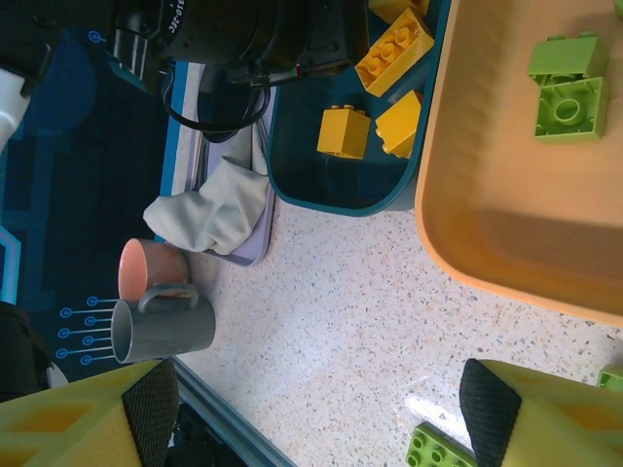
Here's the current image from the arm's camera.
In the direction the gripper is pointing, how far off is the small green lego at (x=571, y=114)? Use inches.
6.4 in
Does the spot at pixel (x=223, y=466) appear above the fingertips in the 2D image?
no
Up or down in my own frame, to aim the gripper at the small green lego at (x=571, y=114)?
up
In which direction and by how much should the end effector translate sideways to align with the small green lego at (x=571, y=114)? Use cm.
14.9 cm to the right
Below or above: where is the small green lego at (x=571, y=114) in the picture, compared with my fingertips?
above
